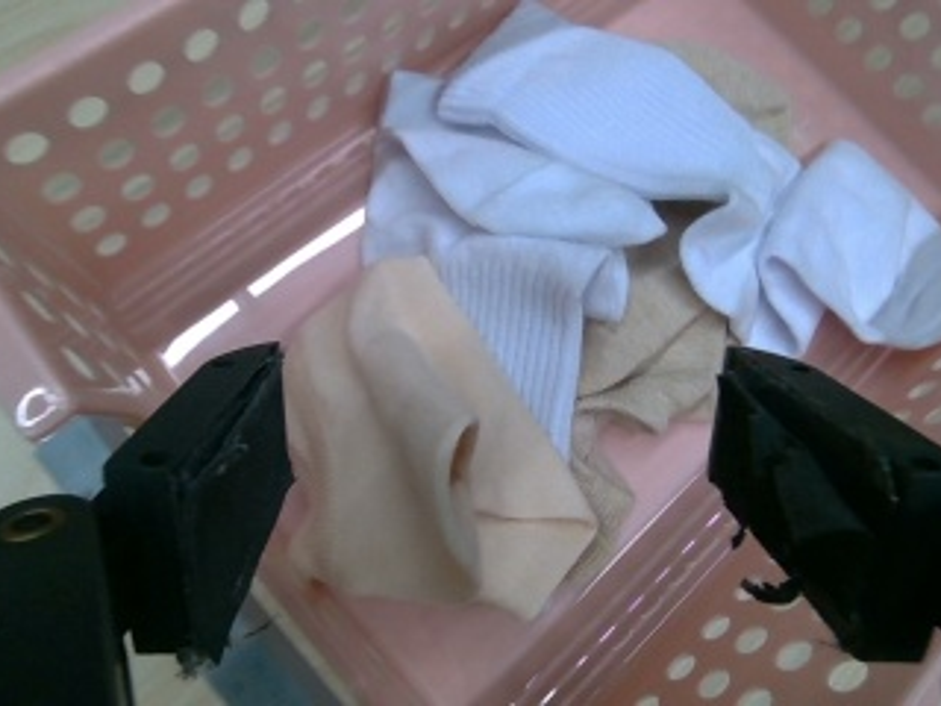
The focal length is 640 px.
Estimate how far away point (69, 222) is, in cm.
16.2
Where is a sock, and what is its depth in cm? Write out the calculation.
Pixel: (863, 257)
Edges: (778, 212), (920, 349)
Size in the image = sqrt((920 - 778)**2 + (349 - 212)**2) = 197 px
True size ~ 6.5 cm
Depth = focal length * true size / size in the image = 640 * 6.5 / 197 = 21.1 cm
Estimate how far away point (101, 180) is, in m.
0.16
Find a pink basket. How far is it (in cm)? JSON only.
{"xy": [124, 195], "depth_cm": 17.0}
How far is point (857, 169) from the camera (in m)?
0.24
